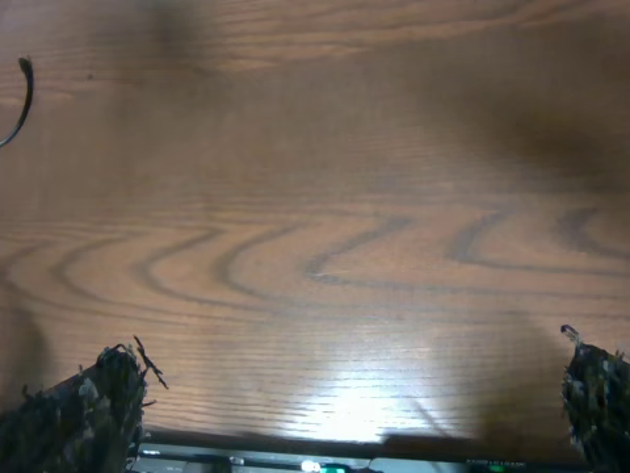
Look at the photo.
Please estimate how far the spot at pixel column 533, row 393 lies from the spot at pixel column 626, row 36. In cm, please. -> 32.5 centimeters
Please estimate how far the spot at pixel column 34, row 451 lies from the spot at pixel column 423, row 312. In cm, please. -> 33.9 centimeters
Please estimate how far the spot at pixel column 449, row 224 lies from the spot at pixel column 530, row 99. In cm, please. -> 13.7 centimeters
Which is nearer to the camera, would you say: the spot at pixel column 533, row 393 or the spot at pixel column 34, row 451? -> The spot at pixel column 34, row 451
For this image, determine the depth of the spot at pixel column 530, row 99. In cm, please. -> 37.6 centimeters
